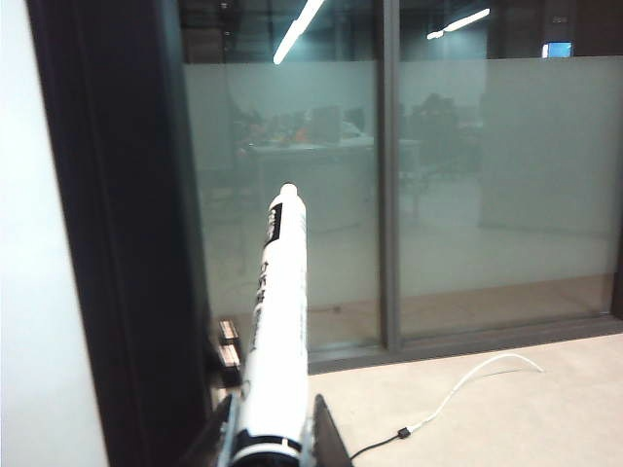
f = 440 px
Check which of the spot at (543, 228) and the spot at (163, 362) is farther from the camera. spot at (543, 228)
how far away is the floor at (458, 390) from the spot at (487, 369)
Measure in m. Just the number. 0.20
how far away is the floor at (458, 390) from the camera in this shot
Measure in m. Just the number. 1.62
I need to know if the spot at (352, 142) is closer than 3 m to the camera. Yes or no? Yes
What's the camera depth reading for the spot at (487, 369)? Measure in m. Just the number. 1.74
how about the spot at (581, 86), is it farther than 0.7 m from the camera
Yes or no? Yes
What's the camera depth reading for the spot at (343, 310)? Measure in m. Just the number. 1.73
